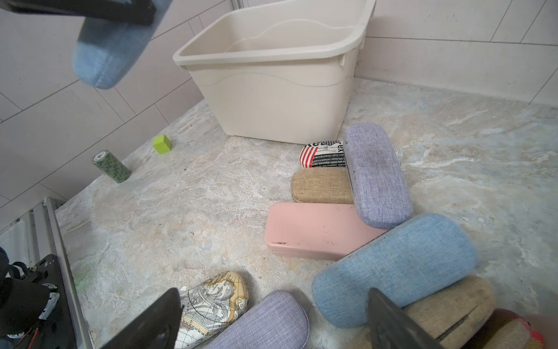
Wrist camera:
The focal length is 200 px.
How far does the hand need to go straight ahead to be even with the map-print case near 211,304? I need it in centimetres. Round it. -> Approximately 9 cm
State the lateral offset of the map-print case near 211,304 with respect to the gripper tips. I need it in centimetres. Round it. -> Left 7 cm
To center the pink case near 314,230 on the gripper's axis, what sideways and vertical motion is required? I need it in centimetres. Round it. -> Right 6 cm; down 8 cm
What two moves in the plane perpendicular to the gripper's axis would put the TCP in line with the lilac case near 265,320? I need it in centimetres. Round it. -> Left 1 cm; down 14 cm
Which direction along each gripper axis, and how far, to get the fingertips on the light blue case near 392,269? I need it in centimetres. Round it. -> Right 12 cm; down 7 cm; forward 8 cm
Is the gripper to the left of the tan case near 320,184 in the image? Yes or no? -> Yes
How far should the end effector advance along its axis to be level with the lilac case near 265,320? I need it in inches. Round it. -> Approximately 3 in
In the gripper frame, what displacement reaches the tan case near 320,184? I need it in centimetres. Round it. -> Right 7 cm; down 4 cm; forward 20 cm
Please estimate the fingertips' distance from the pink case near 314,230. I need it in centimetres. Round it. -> Approximately 18 cm
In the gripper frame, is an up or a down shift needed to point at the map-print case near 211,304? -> Down
